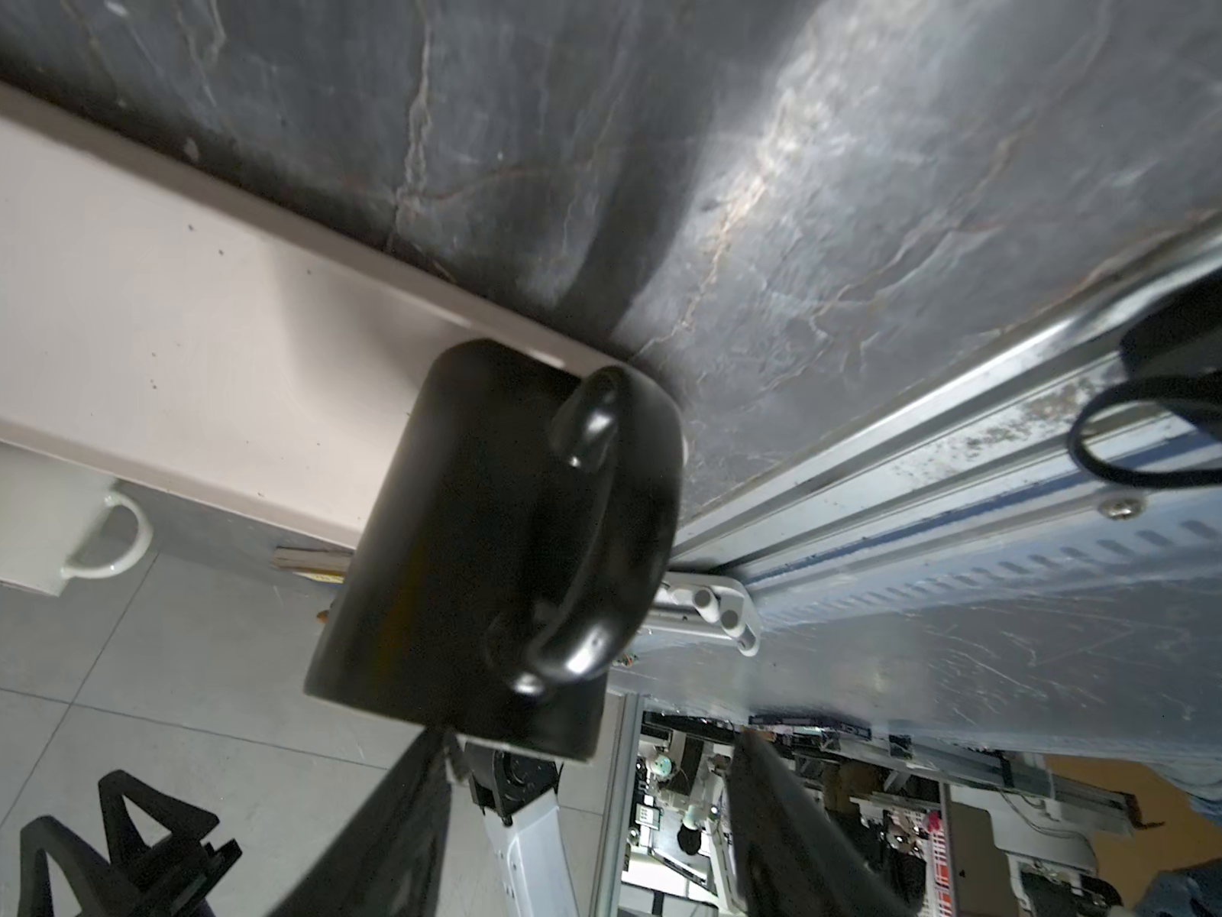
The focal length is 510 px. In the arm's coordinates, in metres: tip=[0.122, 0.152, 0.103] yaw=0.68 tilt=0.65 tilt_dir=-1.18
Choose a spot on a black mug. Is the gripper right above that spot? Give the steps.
Black mug: pixel (508, 568)
Where the gripper would land: (677, 331)
Offset right in the picture ≈ -0.030 m
Offset up in the picture ≈ -0.015 m
Picture right, in the arm's axes = (cos(yaw), sin(yaw)) = (cos(0.68), sin(0.68)) = (0.778, 0.629)
Picture up, in the arm's axes = (-sin(yaw), cos(yaw)) = (-0.629, 0.778)
Move = offset right × picture right + offset up × picture up = -0.030 × (0.778, 0.629) + (-0.015) × (-0.629, 0.778) = (-0.014, -0.031) m
Target = tip + move = (0.122, 0.152) + (-0.014, -0.031) = (0.108, 0.121) m
Distance to move = √((-0.014)² + (-0.031)²) = 0.034 m
Lined up (within 0.02 m)? 0.034 ≥ 0.02, so no
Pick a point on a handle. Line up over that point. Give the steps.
Handle: pixel (75, 571)
Where the gripper would land: (677, 331)
Offset right in the picture ≈ -0.346 m
Offset up in the picture ≈ -0.214 m
Picture right, in the arm's axes = (cos(yaw), sin(yaw)) = (cos(0.68), sin(0.68)) = (0.778, 0.629)
Picture up, in the arm's axes = (-sin(yaw), cos(yaw)) = (-0.629, 0.778)
Move = offset right × picture right + offset up × picture up = -0.346 × (0.778, 0.629) + (-0.214) × (-0.629, 0.778) = (-0.135, -0.384) m
Target = tip + move = (0.122, 0.152) + (-0.135, -0.384) = (-0.013, -0.232) m
Distance to move = √((-0.135)² + (-0.384)²) = 0.407 m
Lined up to begin with (within 0.02 m)? 0.407 ≥ 0.02, so no
